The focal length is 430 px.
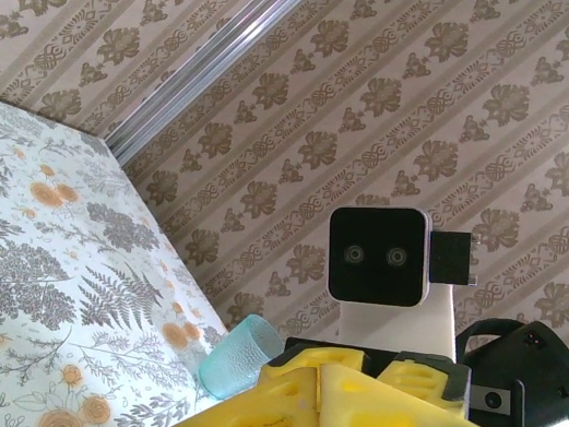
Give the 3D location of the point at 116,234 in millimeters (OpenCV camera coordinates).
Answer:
(-237, 30, 615)

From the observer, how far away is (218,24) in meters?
0.758

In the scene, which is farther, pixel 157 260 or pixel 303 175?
pixel 303 175

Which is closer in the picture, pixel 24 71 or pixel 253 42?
pixel 24 71

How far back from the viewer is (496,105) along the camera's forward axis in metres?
0.653

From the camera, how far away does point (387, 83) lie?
70.7 centimetres

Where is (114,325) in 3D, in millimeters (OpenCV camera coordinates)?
(-190, 126, 480)

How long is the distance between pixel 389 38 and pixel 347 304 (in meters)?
0.643

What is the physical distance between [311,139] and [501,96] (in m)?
0.310

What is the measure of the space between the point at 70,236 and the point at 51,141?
0.645 ft

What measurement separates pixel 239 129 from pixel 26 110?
0.328 metres

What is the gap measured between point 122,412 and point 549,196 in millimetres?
632

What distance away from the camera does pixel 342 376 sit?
0.082 metres

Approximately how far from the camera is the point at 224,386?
52.0 centimetres

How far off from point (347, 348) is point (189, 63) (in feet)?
2.388

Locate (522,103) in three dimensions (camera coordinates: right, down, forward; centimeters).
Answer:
(37.0, -17.2, 64.2)

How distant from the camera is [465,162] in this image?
2.152ft

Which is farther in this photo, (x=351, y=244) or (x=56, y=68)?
(x=56, y=68)

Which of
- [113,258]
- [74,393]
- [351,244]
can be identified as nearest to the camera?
[351,244]

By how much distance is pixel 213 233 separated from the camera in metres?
0.774

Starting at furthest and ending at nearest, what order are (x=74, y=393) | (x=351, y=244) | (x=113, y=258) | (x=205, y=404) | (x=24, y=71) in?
(x=24, y=71) → (x=113, y=258) → (x=205, y=404) → (x=74, y=393) → (x=351, y=244)

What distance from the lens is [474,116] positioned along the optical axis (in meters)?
0.660

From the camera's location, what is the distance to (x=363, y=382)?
0.259ft
